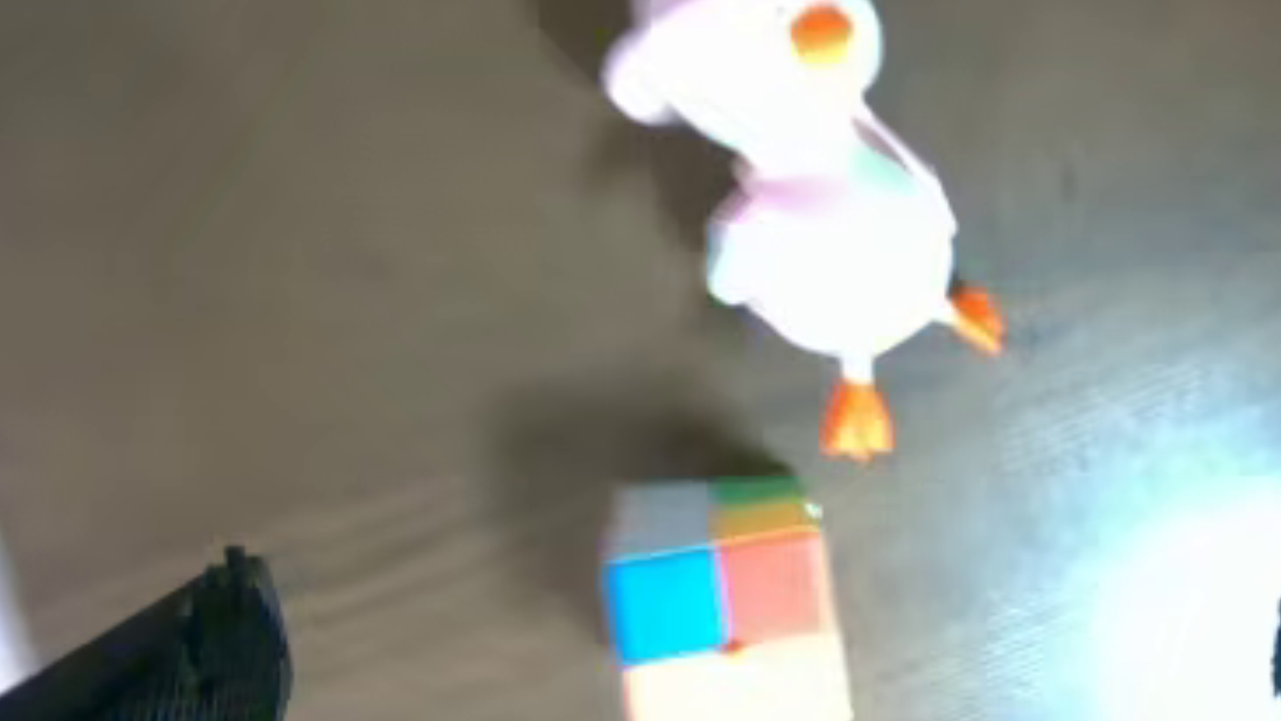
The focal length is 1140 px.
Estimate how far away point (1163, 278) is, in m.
0.32
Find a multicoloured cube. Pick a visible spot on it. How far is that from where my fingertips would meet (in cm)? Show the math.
Where the fingertips would meet: pixel (750, 622), depth ≈ 9.5 cm
Multicoloured cube: pixel (719, 579), depth ≈ 26.3 cm
Forward = object depth - fingertip depth = 26.3 - 9.5 = 16.8 cm
Right of the fingertips ≈ -0.8 cm
Down from the fingertips ≈ 5.2 cm
Total distance = √(forward² + right² + down²) = √(16.8² + (-0.8)² + 5.2²) = 17.6 cm
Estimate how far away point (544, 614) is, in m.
0.31
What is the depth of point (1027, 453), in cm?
32.1
